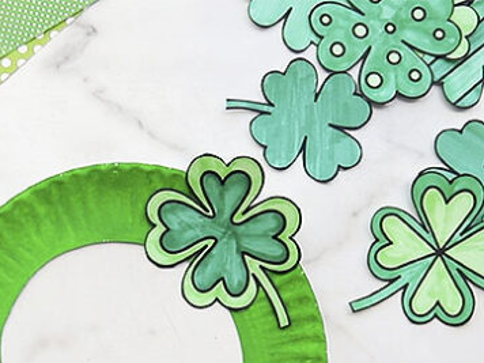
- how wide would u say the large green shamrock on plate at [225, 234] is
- roughly 10.3 centimetres
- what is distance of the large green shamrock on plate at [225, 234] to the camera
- roughly 80.3 centimetres
